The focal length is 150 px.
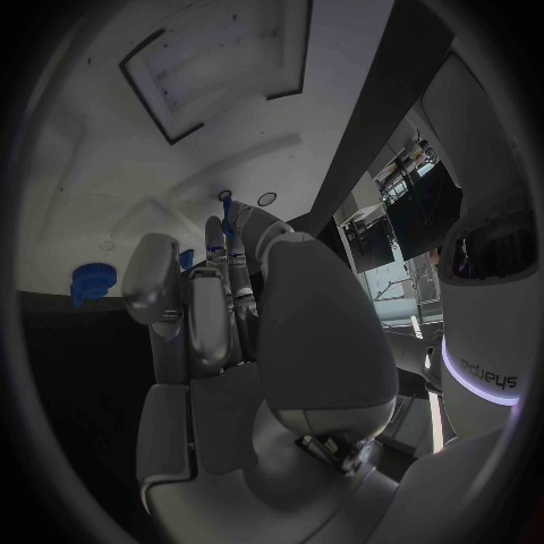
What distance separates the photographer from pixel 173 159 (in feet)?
0.250

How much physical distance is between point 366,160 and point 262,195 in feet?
0.526

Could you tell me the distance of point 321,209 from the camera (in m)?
0.278

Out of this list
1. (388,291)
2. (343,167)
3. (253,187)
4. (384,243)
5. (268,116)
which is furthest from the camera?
(388,291)

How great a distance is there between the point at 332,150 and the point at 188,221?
15.5 cm

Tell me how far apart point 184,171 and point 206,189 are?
2.3 centimetres

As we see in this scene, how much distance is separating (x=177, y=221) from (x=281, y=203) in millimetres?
123

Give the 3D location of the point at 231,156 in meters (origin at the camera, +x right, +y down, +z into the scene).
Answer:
(-0.026, -0.066, 0.097)

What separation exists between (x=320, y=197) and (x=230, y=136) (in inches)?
7.30

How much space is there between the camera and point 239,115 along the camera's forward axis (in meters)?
0.071

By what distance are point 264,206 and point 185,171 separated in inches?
3.93

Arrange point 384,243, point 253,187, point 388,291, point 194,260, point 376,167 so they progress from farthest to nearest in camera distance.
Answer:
1. point 388,291
2. point 384,243
3. point 376,167
4. point 194,260
5. point 253,187

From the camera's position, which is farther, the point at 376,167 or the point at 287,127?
the point at 376,167

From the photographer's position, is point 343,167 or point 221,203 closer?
point 221,203

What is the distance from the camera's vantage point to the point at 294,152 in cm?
11.1

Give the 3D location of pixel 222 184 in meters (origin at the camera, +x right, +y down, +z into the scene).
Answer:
(-0.036, -0.056, 0.112)

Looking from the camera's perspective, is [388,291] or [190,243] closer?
[190,243]

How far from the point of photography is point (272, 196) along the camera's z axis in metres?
0.162

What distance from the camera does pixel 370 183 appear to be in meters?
1.346

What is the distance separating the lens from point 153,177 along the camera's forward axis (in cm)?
7.8

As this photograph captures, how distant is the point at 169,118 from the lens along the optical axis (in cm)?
4.2

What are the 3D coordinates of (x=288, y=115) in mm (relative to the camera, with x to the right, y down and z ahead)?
(13, -83, 81)

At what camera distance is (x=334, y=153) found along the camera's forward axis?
13.6 cm
